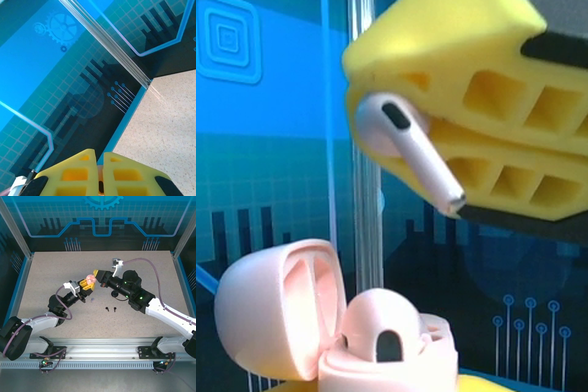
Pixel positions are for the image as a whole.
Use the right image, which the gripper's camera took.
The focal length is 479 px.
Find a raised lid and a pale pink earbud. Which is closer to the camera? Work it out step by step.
Raised lid: at (272, 304), depth: about 6.9 cm
Pale pink earbud: at (407, 147), depth: about 9.4 cm
Depths: 6.9 < 9.4
Closer to the camera: raised lid
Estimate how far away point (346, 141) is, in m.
0.873
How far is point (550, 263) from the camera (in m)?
0.738
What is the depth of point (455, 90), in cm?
9.2
